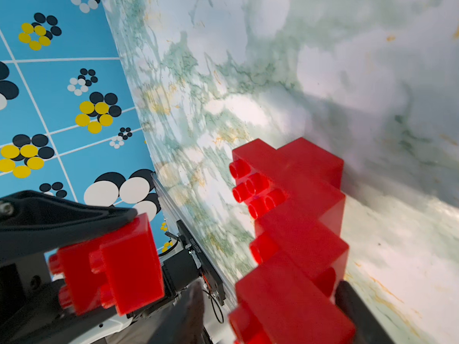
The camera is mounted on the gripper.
Input: how much do we shift the wrist sideways to center the fingers on the stepped lego assembly near x=285, y=316
Answer in a sentence.
Output: The off-center distance of the stepped lego assembly near x=285, y=316 from the gripper centerline is 0.6 centimetres right.
